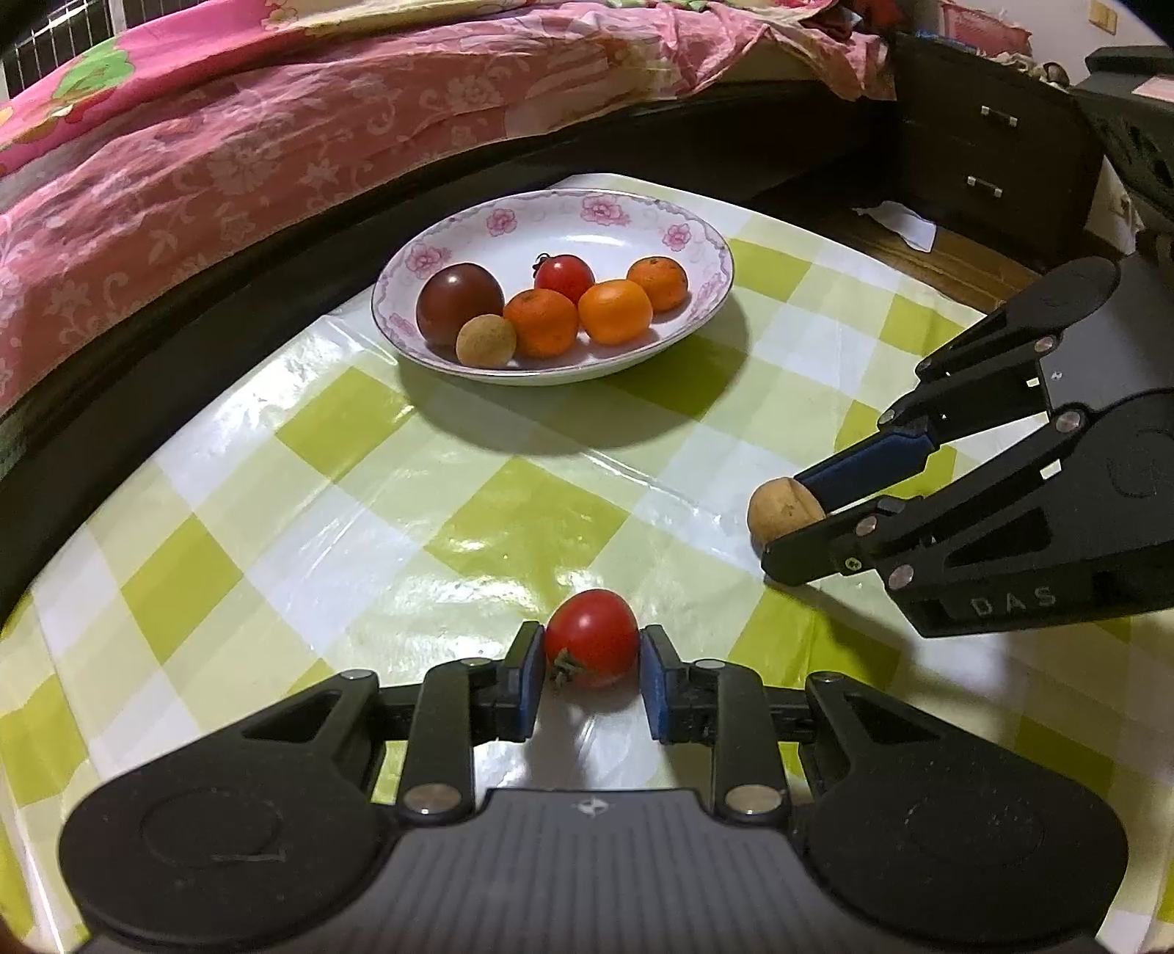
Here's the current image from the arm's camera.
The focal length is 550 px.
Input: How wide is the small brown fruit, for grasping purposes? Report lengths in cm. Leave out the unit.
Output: 2.5
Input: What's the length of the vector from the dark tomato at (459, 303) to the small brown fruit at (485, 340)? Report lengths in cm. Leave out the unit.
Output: 3.0
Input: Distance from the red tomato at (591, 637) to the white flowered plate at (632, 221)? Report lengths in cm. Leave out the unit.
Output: 26.1
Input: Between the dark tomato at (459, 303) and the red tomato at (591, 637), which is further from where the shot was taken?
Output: dark tomato
